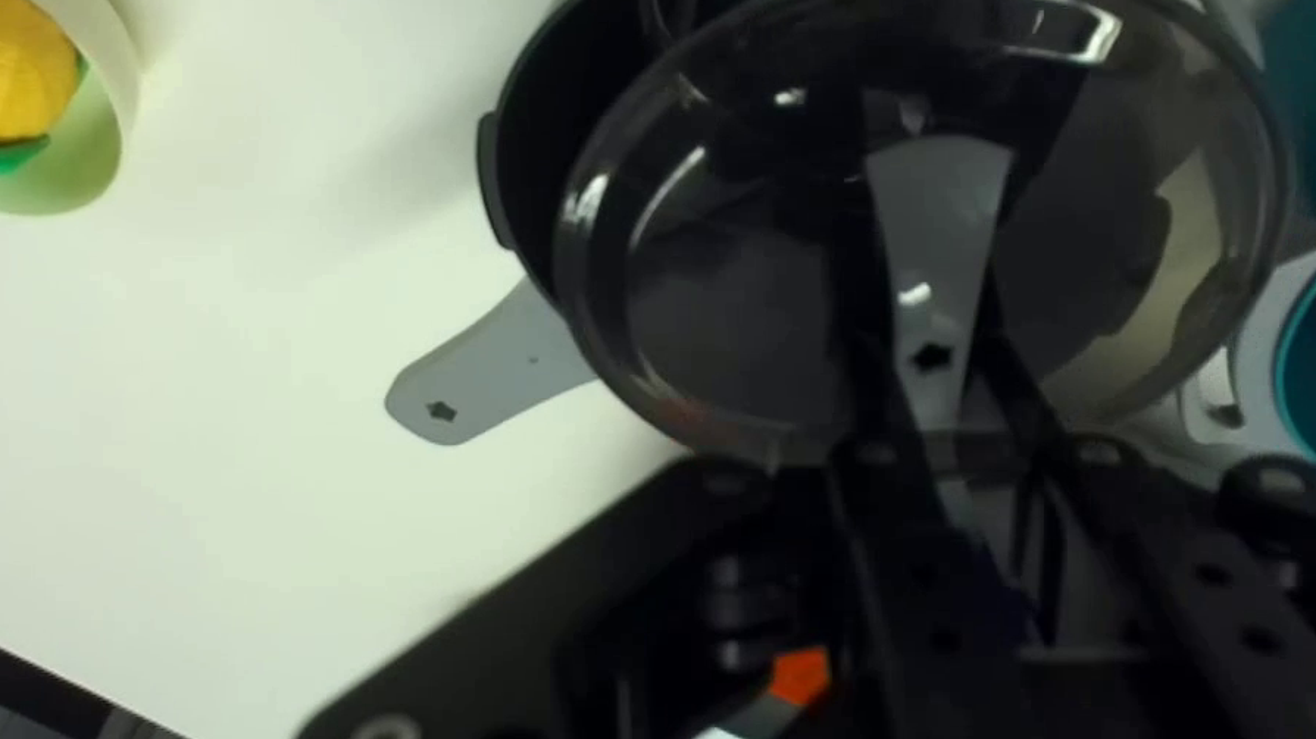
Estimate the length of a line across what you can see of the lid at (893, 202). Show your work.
Actual size ~ 11.0 cm
Edge pixels: (554, 248), (1283, 150)
Size in the image = sqrt((1283 - 554)**2 + (248 - 150)**2) = 736 px
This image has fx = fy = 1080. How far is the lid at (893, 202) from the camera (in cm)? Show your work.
Distance = focal length * actual size / size in the image = 1080 * 11.0 / 736 = 16.1 cm
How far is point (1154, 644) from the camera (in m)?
0.094
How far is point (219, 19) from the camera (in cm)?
27.5
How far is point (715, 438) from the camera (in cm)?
19.3
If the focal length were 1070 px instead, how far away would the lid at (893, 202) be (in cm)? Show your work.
Distance = focal length * actual size / size in the image = 1070 * 11.0 / 736 = 16.0 cm
